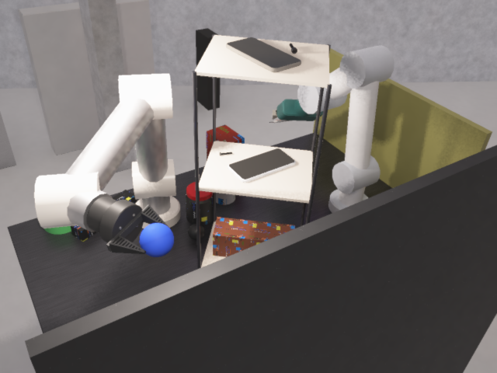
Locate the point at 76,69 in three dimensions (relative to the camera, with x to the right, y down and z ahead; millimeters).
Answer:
(-996, -677, 2722)

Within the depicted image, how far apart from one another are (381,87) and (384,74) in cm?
25.5

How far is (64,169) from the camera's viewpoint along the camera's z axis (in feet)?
9.304

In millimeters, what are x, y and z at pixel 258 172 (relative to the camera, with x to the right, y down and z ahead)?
(23, -31, 1018)

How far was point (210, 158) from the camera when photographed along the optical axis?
3.501 ft

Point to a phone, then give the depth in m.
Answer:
[263,54], 0.877 m

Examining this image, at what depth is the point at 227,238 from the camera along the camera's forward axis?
1.137 metres

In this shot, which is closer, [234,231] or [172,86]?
[234,231]

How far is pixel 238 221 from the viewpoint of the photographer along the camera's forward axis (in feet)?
3.865

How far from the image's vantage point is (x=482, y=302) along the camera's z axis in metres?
1.142

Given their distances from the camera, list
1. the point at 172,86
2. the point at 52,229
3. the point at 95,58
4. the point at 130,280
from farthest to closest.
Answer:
the point at 172,86 > the point at 95,58 > the point at 52,229 > the point at 130,280

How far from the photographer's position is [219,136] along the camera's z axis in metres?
1.357

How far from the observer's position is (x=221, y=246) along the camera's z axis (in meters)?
1.155

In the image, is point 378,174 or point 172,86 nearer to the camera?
point 378,174

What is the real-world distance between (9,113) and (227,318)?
3315mm

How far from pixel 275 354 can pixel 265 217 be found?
650mm

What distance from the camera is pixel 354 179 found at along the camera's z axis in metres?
1.227

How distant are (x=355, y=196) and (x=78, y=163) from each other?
0.743 metres
